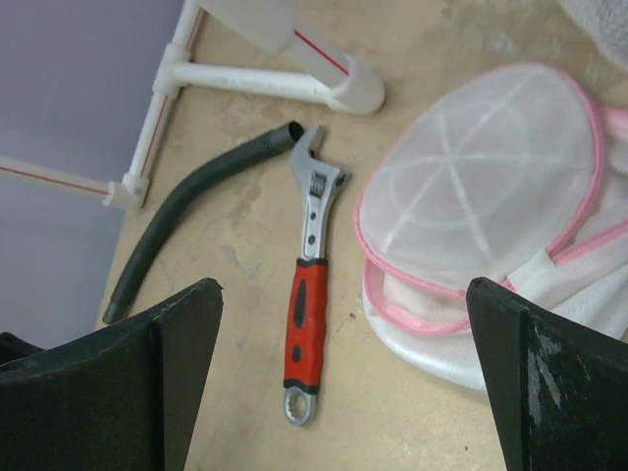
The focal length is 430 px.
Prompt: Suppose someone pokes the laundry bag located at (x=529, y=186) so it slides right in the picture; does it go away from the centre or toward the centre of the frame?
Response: away from the centre

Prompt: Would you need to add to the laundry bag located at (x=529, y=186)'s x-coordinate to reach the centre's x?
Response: no

